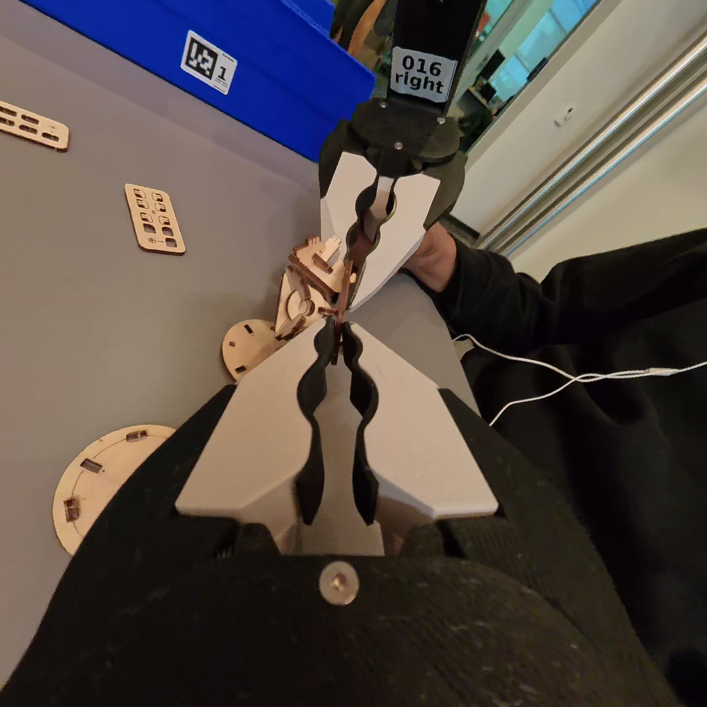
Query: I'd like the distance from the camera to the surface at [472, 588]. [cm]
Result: 5 centimetres
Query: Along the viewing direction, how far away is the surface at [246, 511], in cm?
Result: 6 centimetres
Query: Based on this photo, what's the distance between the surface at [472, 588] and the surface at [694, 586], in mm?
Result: 279 millimetres
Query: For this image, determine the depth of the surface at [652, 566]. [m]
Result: 0.23 metres
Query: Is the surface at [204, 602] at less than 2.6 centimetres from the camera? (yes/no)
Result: No
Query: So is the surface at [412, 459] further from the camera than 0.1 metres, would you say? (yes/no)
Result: No
